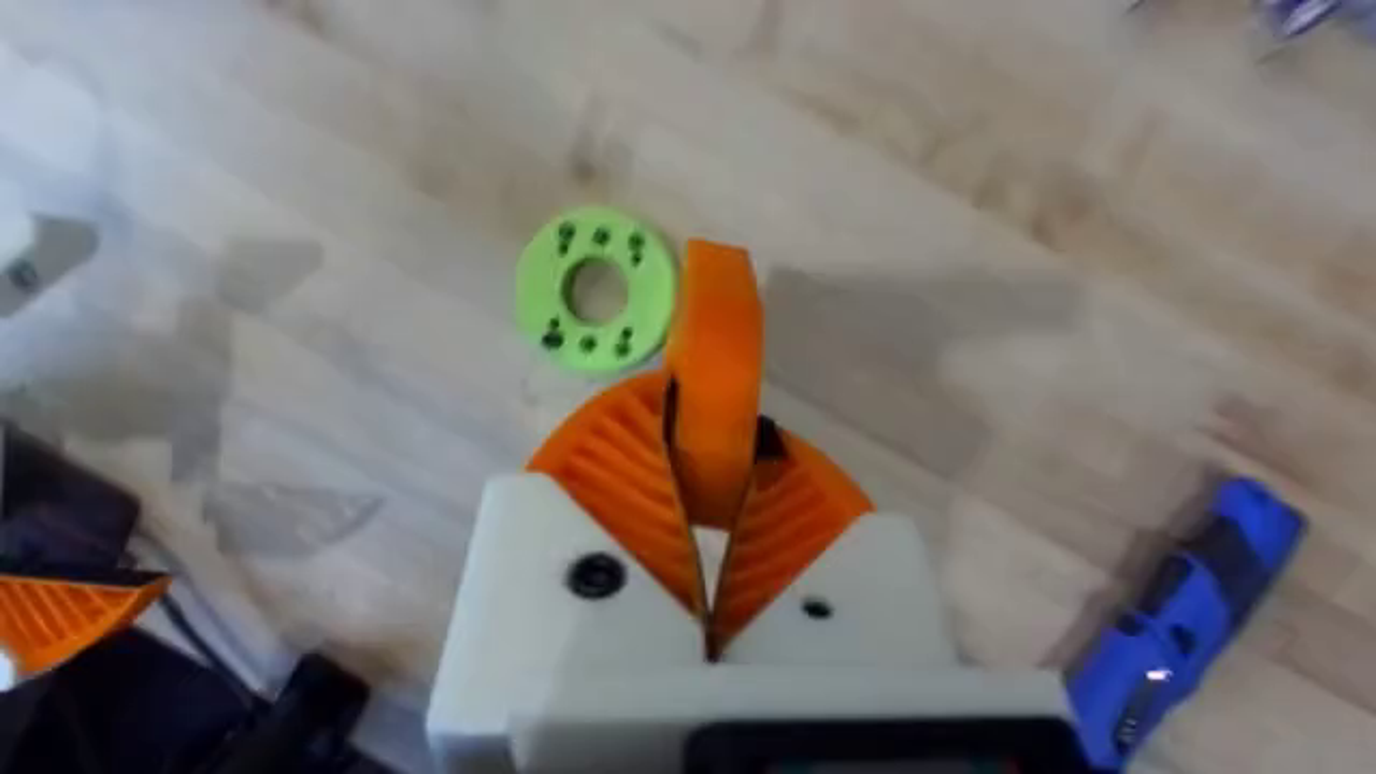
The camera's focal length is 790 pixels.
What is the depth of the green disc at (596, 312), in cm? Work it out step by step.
Physical span ≈ 8.7 cm
Edges: (596, 207), (596, 370)
Span in the image = 370 − 207 = 163 px
Depth = focal length × physical span / span in the image = 790 × 8.7 / 163 = 42.2 cm
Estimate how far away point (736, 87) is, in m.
0.424
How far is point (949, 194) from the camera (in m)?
0.425
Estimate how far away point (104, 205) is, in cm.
45.3
